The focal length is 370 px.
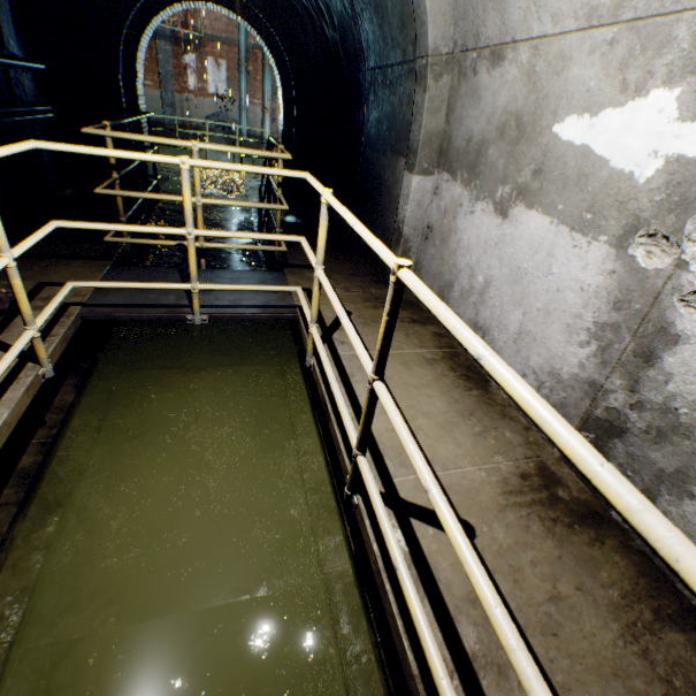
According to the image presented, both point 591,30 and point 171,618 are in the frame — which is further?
point 171,618

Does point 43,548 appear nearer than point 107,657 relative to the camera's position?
No

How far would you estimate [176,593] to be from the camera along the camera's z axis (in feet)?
7.60

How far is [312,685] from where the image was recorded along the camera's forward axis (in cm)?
204

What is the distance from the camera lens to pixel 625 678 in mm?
1417

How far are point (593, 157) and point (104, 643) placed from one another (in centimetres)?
384

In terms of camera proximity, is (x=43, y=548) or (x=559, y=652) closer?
(x=559, y=652)

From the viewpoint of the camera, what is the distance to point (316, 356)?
2969 millimetres

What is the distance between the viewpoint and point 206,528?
8.79 ft

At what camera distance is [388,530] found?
58.8 inches

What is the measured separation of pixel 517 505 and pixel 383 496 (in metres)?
0.75

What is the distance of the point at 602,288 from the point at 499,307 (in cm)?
85

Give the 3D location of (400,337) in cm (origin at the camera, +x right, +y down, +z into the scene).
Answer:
(49, -10, 342)

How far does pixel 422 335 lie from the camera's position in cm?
352

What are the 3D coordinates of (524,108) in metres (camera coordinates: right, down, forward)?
(1.20, -1.63, 2.49)

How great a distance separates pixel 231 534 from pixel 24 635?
1.15 m

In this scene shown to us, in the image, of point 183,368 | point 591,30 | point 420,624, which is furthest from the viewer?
point 183,368

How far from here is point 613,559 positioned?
5.99 ft

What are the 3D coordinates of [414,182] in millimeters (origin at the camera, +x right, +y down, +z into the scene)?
(671, -1664, 3681)

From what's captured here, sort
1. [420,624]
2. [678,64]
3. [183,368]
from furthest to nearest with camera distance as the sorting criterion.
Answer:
[183,368] → [678,64] → [420,624]

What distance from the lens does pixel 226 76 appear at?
20.0 metres

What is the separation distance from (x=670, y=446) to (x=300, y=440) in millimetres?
2556

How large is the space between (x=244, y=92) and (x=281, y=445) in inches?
905
